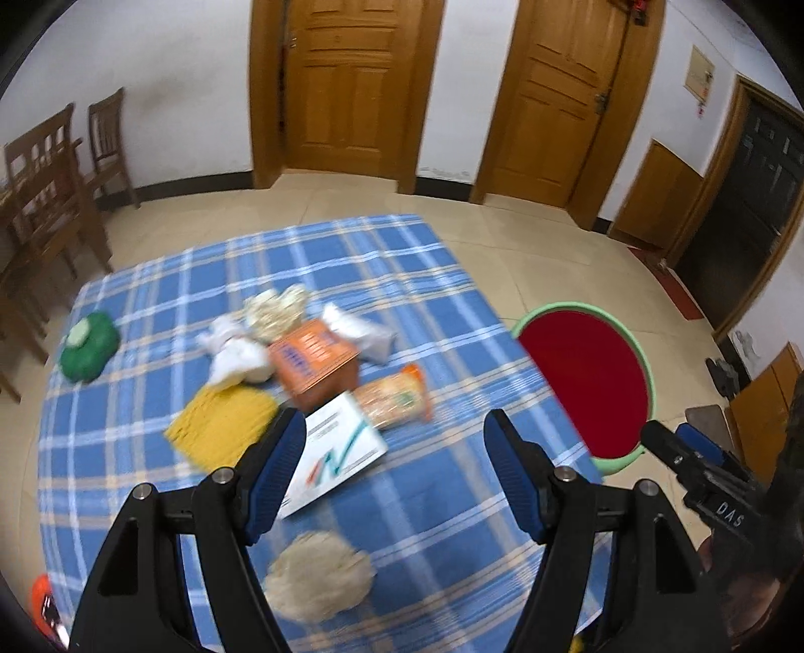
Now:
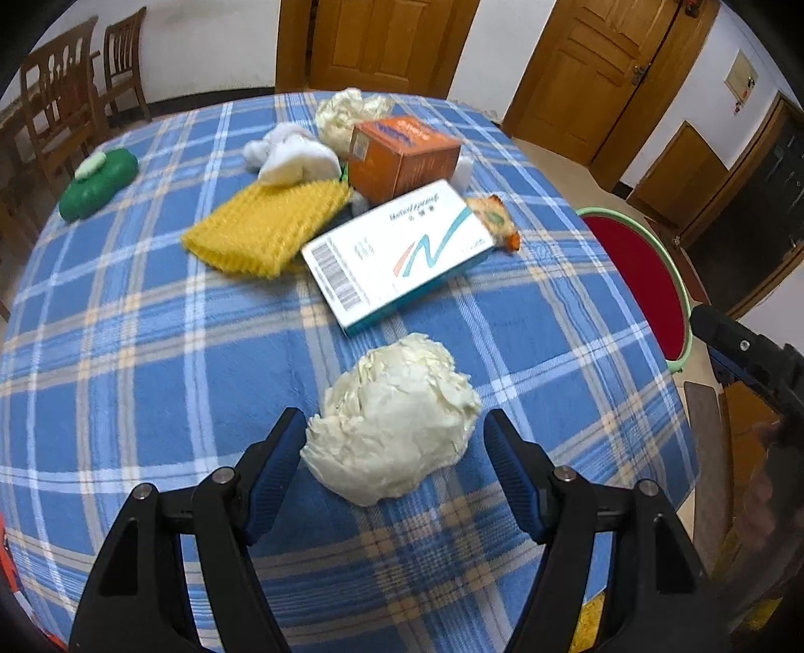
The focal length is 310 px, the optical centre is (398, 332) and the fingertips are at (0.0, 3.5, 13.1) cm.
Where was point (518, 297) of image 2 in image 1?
[430, 465]
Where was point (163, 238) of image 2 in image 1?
[151, 422]
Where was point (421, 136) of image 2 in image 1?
[318, 357]
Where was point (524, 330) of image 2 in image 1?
[432, 496]
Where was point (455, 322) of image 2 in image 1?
[370, 499]
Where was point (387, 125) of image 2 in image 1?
[292, 345]
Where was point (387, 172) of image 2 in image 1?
[297, 396]
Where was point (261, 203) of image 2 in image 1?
[215, 407]
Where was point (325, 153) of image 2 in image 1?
[255, 362]
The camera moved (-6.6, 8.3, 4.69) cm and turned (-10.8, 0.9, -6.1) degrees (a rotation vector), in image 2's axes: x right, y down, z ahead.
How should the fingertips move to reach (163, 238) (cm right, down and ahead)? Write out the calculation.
Match in image 1: (151, 422)
Lens distortion: too large to triangulate
Depth ≈ 16.0 cm
Right of the camera ≈ -16.2 cm
Down from the camera ≈ -6.5 cm
From the fingertips = (right, down, depth) - fingertips = (-16.2, -6.5, 16.0) - (0.0, 3.5, 13.1) = (-16.2, -10.0, 2.9) cm
Between the fingers? no
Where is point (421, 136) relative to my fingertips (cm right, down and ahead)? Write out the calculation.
Match in image 1: (318, 357)
Lens distortion: too large to triangulate
Depth ≈ 14.8 cm
Right of the camera ≈ 1.3 cm
Down from the camera ≈ -10.9 cm
From the fingertips = (right, down, depth) - fingertips = (1.3, -10.9, 14.8) - (0.0, 3.5, 13.1) = (1.3, -14.4, 1.7) cm
Between the fingers? no
